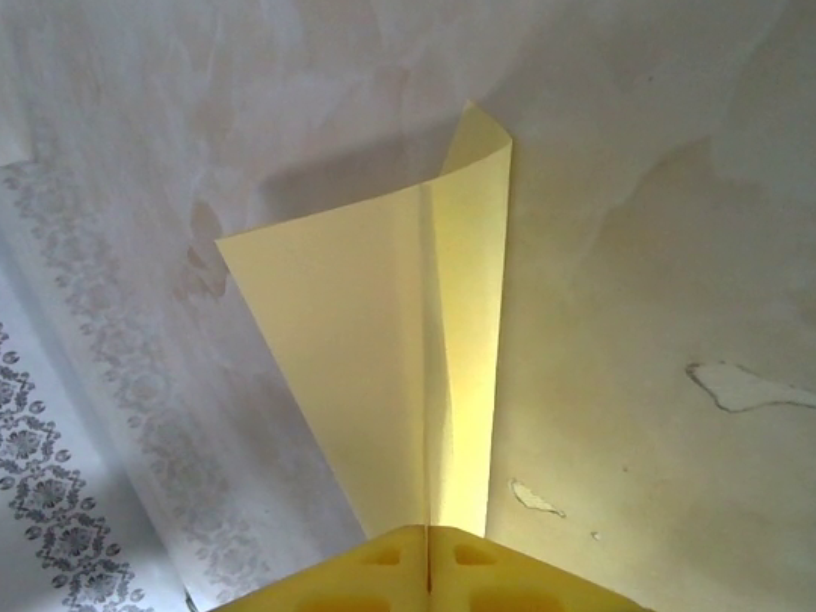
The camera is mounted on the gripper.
1. how far r the fingers from the paper seen at [372, 295]
Tell me briefly.
The Euclidean distance from the gripper fingertips to the paper seen at [372, 295] is 2.2 inches.
